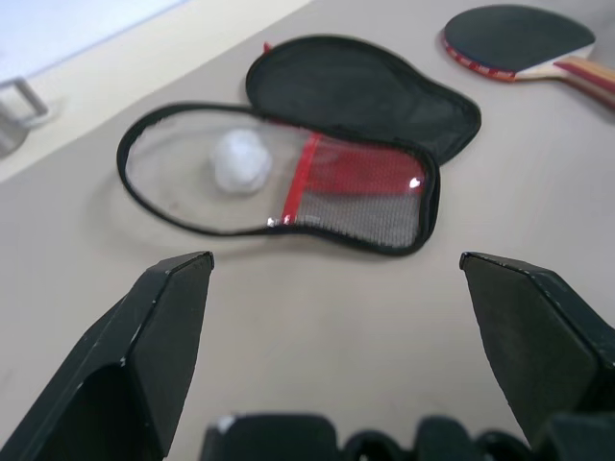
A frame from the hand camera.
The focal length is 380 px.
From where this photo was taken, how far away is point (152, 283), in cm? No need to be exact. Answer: Approximately 7 cm.
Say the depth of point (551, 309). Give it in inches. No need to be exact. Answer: Close to 3 in.
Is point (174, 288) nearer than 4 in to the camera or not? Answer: Yes.
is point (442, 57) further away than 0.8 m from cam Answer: No.
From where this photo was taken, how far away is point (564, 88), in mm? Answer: Estimated at 380 mm.
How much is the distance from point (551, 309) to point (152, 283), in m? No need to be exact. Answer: Estimated: 0.07 m.
